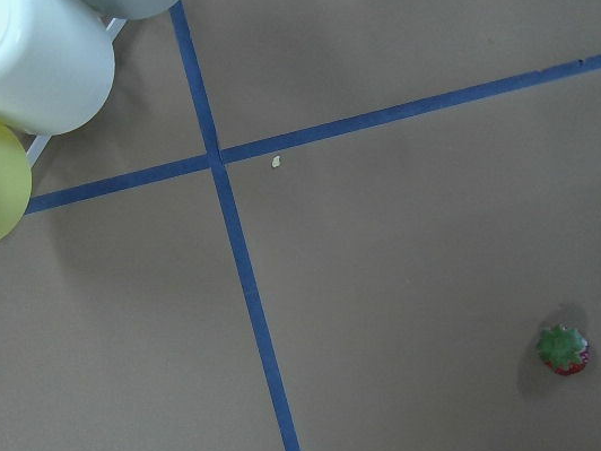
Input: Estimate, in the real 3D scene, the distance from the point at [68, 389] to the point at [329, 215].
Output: ~208 mm
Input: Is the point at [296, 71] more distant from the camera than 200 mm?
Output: yes
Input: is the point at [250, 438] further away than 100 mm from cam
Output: yes
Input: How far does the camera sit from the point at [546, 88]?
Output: That's 370 mm.
